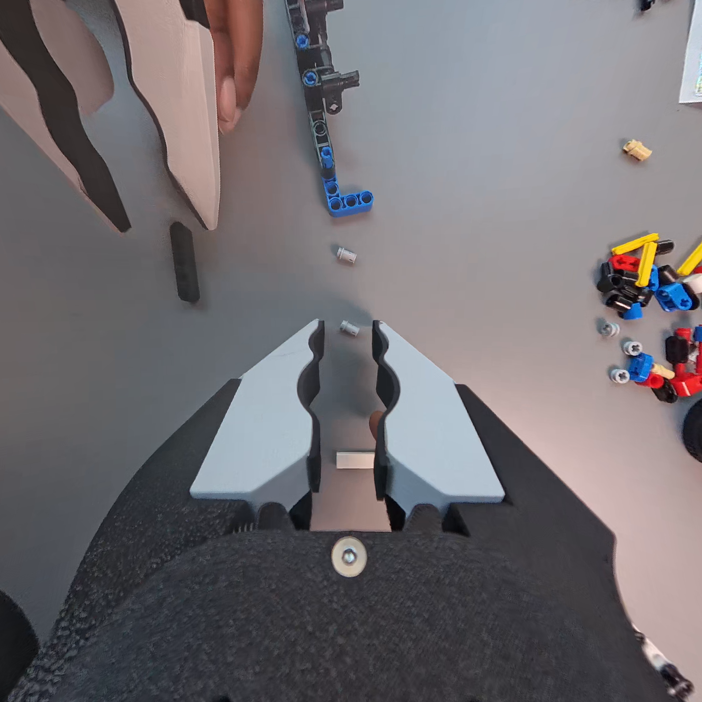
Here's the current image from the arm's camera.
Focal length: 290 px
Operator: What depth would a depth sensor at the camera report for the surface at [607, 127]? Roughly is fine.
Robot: 6 inches
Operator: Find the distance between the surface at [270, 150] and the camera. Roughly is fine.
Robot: 6 inches
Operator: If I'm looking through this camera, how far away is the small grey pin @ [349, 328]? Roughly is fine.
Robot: 6 inches
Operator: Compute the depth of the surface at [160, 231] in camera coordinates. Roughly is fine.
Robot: 6 inches
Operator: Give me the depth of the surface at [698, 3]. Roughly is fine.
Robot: 6 inches
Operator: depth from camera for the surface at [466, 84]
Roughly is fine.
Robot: 6 inches
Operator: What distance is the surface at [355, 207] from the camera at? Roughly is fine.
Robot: 6 inches
